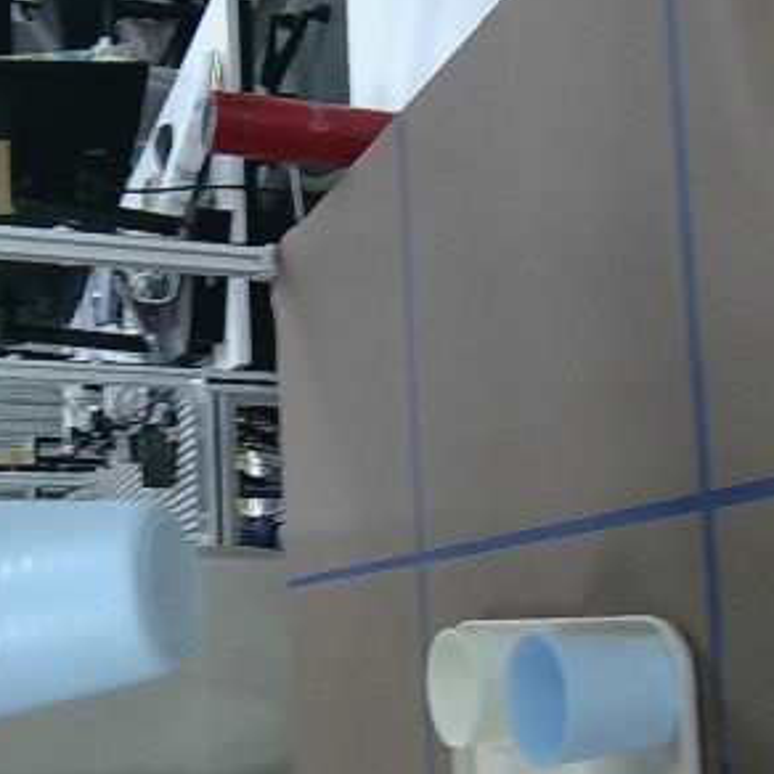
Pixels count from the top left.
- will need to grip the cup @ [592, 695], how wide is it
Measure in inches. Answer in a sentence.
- A gripper closing on the cup @ [592, 695] needs an opening of about 3.8 in.
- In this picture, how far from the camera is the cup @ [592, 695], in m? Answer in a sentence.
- The z-distance from the camera to the cup @ [592, 695] is 0.656 m.
